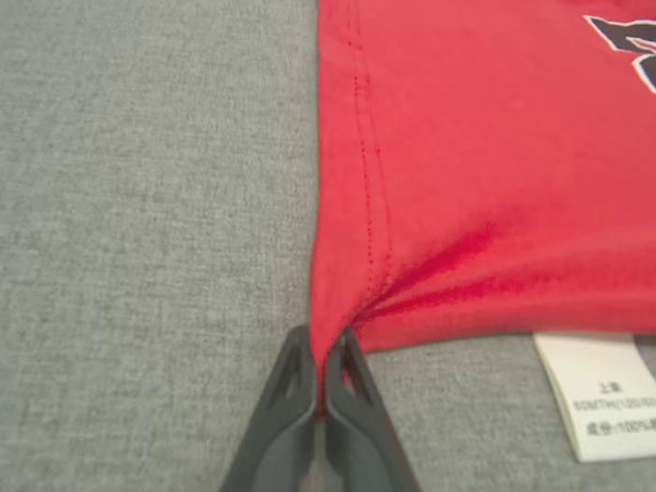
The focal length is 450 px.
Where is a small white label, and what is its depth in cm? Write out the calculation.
Location: (613, 401)
Endpoints: (589, 334), (634, 457)
Size in pixels = √((634 − 589)² + (457 − 334)²) = 131 px
Physical size ≈ 3.0 cm
Distance = focal length × physical size ÷ size in pixels = 450 × 3.0 ÷ 131 = 10.3 cm
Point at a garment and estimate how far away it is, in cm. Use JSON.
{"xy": [609, 160], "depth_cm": 15.0}
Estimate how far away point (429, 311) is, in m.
0.109
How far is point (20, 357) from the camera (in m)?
0.092
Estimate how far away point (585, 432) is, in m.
0.096
